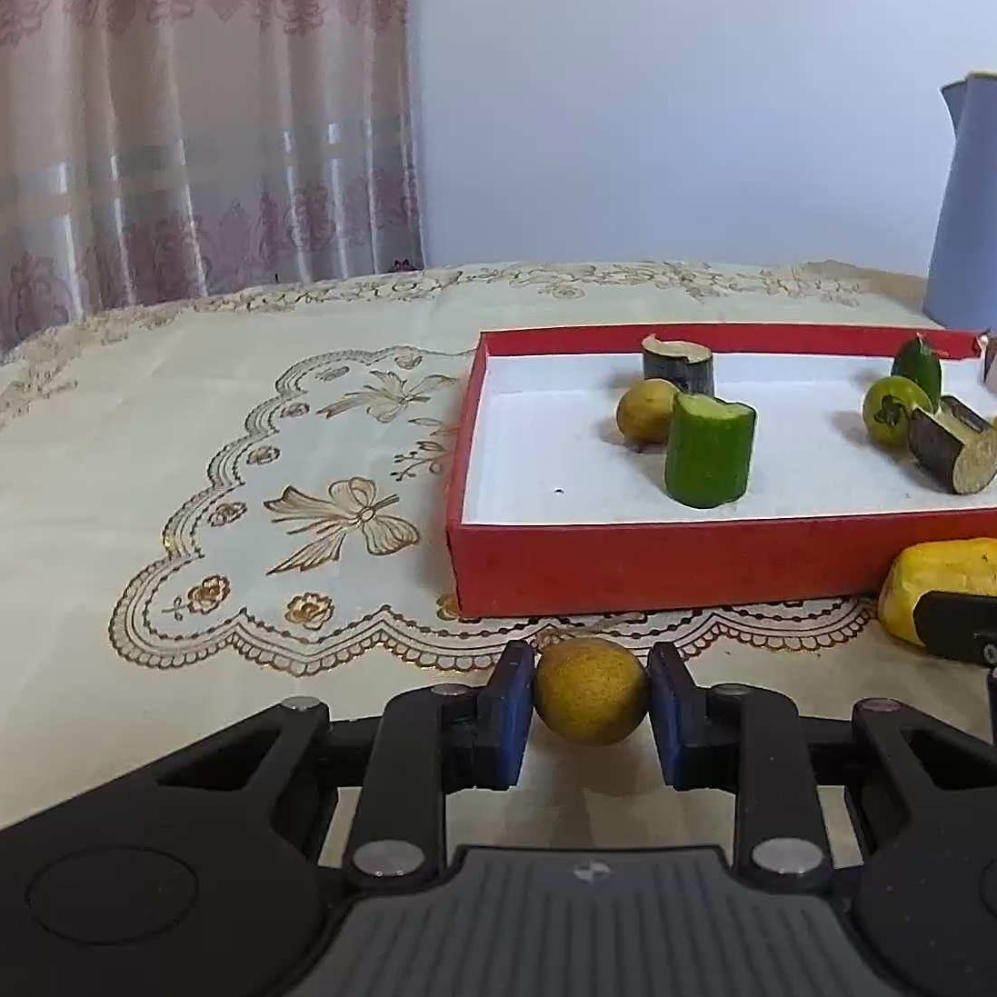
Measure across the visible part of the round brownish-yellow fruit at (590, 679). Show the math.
Physical size ≈ 2.2 cm
Edges: (590, 637), (590, 743)
Apparent size = 743 - 637 = 106 px
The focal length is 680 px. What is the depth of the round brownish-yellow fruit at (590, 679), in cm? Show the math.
Distance from the camera = focal length · physical size / apparent size = 680 · 2.2 / 106 = 14.1 cm
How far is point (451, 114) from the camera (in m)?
1.149
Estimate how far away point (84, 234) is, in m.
0.661
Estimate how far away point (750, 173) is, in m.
1.090
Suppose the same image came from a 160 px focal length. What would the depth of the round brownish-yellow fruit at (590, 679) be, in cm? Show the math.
Distance from the camera = focal length · physical size / apparent size = 160 · 2.2 / 106 = 3.3 cm
